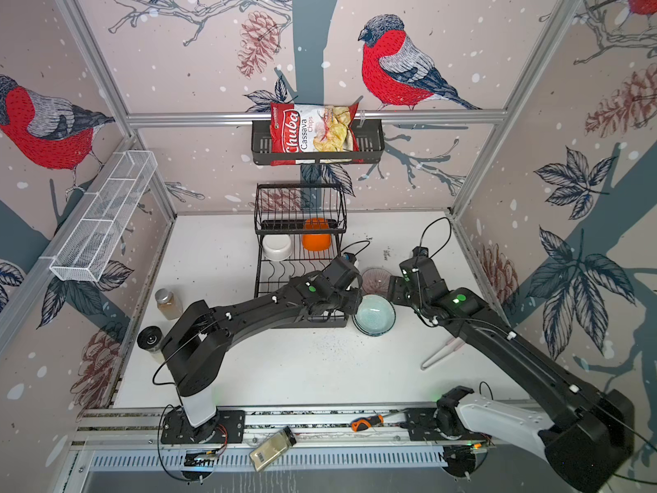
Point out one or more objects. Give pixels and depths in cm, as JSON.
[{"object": "red cassava chips bag", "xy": [301, 134], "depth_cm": 88.4}, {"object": "small jar with brown contents", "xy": [168, 304], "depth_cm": 87.8}, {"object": "orange handled screwdriver", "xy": [363, 423], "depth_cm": 73.4}, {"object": "beige electronic box", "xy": [263, 454], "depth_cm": 67.6}]
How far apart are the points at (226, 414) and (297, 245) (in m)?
0.568
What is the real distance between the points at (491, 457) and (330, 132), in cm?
92.1
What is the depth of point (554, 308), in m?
0.795
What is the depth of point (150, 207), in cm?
112.9
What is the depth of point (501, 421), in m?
0.541
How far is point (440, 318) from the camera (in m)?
0.547
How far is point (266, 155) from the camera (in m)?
0.942
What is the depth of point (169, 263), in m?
1.088
